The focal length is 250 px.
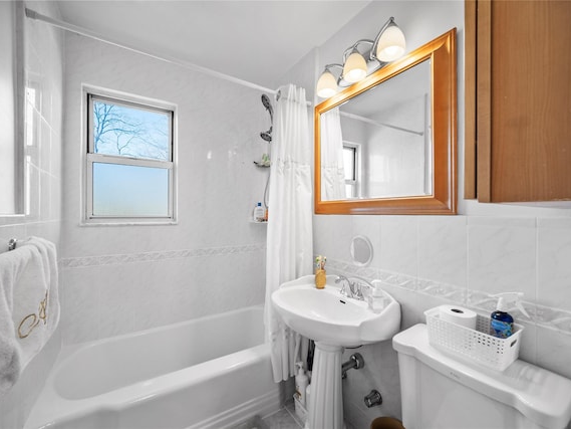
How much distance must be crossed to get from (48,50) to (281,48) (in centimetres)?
131

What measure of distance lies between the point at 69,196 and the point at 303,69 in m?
1.84

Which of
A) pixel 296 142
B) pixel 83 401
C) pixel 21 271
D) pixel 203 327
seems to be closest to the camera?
pixel 21 271

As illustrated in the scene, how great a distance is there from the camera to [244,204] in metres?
2.32

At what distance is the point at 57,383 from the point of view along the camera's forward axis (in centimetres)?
144

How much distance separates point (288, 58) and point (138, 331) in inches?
91.6

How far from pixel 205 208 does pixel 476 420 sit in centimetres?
199

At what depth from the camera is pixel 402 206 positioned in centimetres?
120

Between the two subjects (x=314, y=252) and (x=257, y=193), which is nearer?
(x=314, y=252)

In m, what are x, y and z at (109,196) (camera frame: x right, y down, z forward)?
(-1.30, -0.13, 1.94)

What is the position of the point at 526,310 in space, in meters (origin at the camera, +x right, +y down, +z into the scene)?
(0.80, 0.32, 0.81)

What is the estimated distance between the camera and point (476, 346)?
2.47 feet

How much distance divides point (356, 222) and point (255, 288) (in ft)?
4.37

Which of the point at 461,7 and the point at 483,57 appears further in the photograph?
the point at 461,7

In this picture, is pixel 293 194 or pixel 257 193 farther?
pixel 257 193

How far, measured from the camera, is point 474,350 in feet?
2.49

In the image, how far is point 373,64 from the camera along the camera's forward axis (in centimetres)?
135

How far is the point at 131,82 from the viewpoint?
1883 mm

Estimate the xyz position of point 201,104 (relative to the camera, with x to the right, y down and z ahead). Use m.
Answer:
(-0.68, -0.90, 2.10)

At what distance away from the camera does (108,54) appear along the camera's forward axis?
1.80 meters

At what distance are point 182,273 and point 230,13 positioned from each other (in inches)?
71.4

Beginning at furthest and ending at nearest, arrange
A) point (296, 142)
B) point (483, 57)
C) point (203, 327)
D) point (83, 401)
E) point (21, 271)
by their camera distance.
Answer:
1. point (203, 327)
2. point (296, 142)
3. point (83, 401)
4. point (21, 271)
5. point (483, 57)

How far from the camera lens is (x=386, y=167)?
1.30 metres
